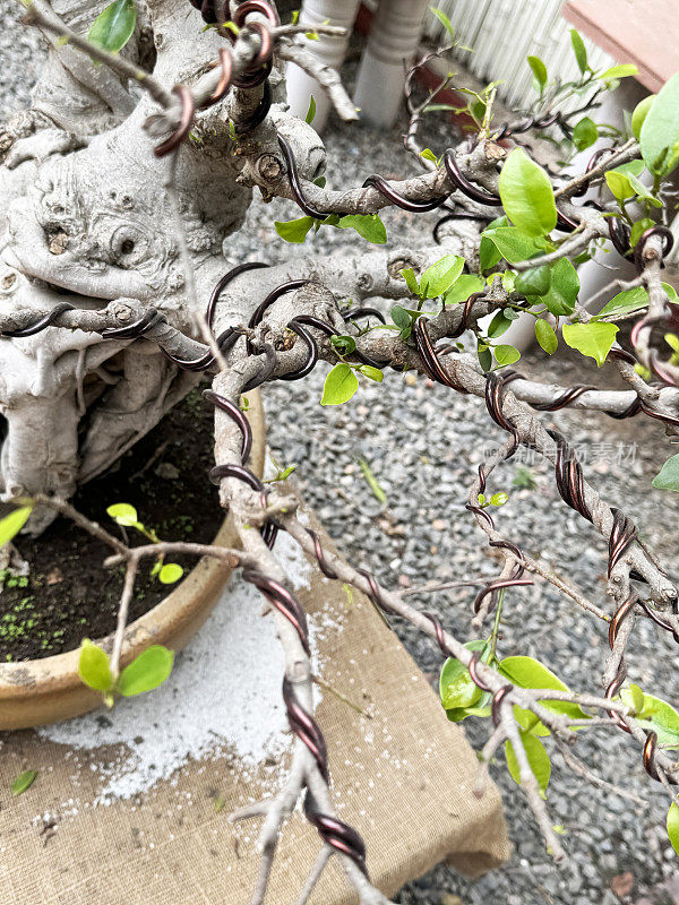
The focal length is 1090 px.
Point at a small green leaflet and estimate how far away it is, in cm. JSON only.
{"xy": [538, 680], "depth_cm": 53.3}
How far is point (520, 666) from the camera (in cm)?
53.8
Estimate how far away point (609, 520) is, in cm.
56.4
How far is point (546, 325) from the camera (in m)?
0.573
